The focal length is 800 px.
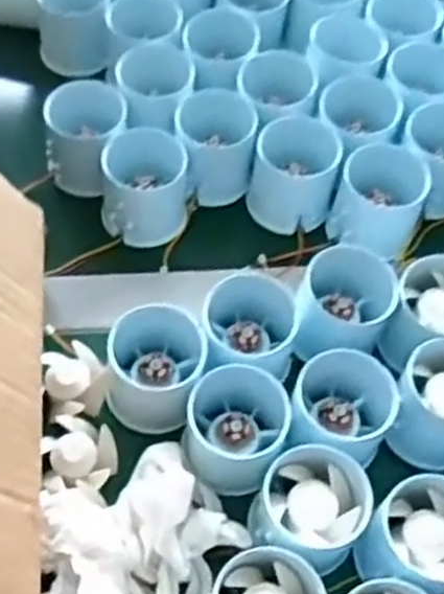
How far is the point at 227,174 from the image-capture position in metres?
0.531

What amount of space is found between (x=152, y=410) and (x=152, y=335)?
0.153 ft

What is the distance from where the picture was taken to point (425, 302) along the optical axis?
18.10 inches

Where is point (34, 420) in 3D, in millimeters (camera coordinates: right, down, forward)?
(-91, 60, 378)

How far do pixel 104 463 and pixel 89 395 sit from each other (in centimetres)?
4.4

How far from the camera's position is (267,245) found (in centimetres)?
54.4

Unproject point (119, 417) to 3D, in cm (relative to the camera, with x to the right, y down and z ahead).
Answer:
(-5.7, 6.8, 44.0)

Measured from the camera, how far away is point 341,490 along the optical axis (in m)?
0.394

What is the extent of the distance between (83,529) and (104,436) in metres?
0.064

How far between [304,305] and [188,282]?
3.37 inches

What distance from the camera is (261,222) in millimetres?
535

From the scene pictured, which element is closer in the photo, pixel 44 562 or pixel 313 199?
pixel 44 562

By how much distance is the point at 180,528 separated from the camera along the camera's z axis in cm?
38.5

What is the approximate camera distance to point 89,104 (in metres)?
0.531

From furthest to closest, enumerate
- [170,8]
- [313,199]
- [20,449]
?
1. [170,8]
2. [313,199]
3. [20,449]

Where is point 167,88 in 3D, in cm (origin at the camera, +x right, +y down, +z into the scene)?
(-3.8, -14.0, 55.5)

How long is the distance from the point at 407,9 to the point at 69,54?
245 mm

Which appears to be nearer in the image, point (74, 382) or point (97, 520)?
point (97, 520)

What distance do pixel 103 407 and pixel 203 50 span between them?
0.271m

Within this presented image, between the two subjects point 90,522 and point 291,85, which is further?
point 291,85

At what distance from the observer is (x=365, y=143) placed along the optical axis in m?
0.512

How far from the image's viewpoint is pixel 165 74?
55.6cm

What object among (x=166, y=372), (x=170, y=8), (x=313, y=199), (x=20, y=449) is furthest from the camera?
(x=170, y=8)
